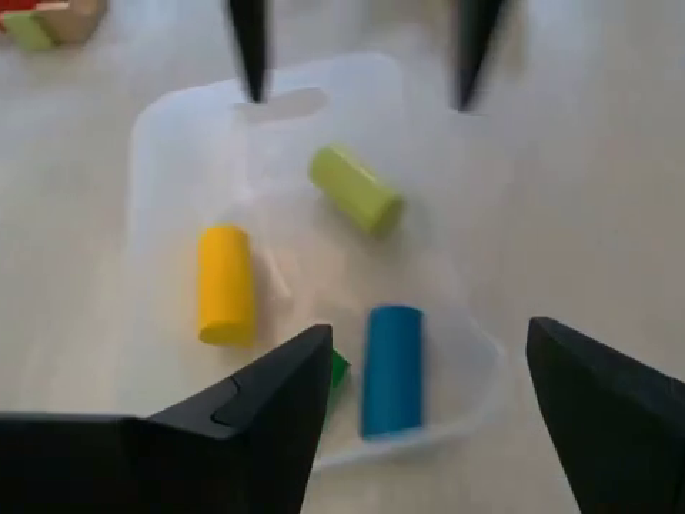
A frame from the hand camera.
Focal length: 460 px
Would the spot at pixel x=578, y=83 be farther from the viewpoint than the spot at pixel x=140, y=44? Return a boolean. False
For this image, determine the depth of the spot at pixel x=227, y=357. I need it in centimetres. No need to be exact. 25
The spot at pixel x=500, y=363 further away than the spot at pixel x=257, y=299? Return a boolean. False
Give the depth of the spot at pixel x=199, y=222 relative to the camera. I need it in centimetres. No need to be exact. 31
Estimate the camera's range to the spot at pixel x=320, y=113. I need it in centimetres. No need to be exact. 27
